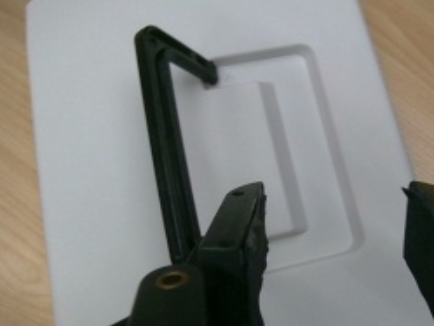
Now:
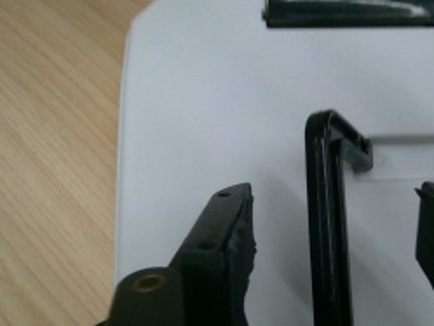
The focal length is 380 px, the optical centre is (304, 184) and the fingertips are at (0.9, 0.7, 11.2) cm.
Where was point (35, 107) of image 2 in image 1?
out of view
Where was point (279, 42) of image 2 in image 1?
[137, 5]
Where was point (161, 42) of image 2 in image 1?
[52, 19]
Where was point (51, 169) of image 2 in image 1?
out of view
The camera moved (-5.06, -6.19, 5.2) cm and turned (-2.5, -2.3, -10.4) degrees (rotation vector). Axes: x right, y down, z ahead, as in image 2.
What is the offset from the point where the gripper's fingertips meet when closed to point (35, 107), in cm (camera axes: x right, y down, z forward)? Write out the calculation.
Same point in image 1: out of view, so can't triangulate
Depth by eye ≈ 15.8 cm
Right of the camera = (x - centre x) * depth / focal length = (35 - 304) * 15.8 / 380 = -11.2 cm
Down from the camera = (y - centre y) * depth / focal length = (107 - 184) * 15.8 / 380 = -3.2 cm
Offset = (right, down, depth) - fingertips = (-11.2, -3.2, 15.8) - (0.9, 0.7, 11.2) = (-12.1, -3.9, 4.6) cm
Between the fingers? no
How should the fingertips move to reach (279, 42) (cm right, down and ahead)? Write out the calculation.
Same point in image 1: (137, 5)
Lens distortion: small
With the camera's turn undone = (137, 5) rotated by (2.5, 2.3, 10.4) degrees = (188, -39)
Parallax in x = 188 - 279 = -91 px
Pixels from centre = 188 - 304 = -116 px
Depth = (focal length * move right - pixels from centre * move ahead) / parallax = (380 * (-5.06) - (-116) * 5.2) / (-91) = (-1922.8 - (-603.2)) / (-91) = -1319.6 / (-91) = 14.5 cm
Right of the camera = (x - centre x) * depth / focal length = (279 - 304) * 14.5 / 380 = -1.0 cm
Down from the camera = (y - centre y) * depth / focal length = (42 - 184) * 14.5 / 380 = -5.4 cm
Offset = (right, down, depth) - fingertips = (-1.0, -5.4, 14.5) - (0.9, 0.7, 11.2) = (-1.9, -6.1, 3.3) cm
Between the fingers? no
